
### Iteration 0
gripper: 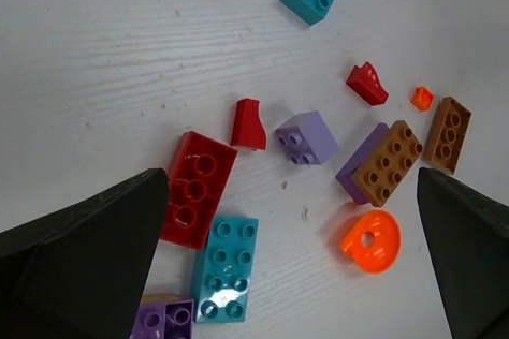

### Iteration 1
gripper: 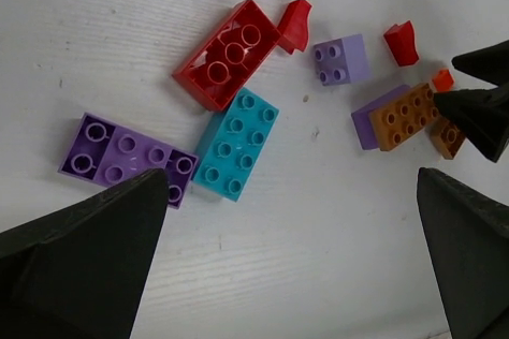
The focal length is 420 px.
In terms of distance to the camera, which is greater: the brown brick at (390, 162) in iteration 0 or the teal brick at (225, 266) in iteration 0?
That's the brown brick.
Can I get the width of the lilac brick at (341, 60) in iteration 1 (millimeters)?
Something like 37 mm.
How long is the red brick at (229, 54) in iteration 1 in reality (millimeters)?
Best guess, 66 mm.
